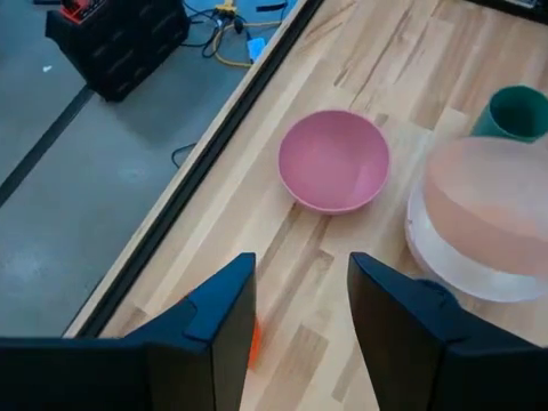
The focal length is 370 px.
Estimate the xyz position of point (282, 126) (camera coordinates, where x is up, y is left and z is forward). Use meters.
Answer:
(0.126, -0.013, 0.592)

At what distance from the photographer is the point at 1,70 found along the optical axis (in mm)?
1758

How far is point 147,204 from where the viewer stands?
145.1cm

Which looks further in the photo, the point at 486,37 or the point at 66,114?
the point at 66,114

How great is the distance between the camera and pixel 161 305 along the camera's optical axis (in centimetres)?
50.6

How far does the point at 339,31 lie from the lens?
65.8cm

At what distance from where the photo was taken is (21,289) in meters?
1.368

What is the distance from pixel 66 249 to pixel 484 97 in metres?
1.448

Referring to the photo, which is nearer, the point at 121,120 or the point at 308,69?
the point at 308,69

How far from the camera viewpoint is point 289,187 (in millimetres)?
508

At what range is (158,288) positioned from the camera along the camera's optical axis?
0.515m

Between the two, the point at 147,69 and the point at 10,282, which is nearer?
the point at 10,282

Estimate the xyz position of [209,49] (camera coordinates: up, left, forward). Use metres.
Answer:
(0.716, 0.298, 1.692)

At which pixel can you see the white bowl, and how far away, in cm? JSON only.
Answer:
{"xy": [468, 274], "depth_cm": 40.9}

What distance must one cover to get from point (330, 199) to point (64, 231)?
4.219ft

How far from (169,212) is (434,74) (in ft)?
1.577

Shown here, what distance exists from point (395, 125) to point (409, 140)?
3.4 cm

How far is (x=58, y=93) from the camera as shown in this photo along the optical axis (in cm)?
168.1
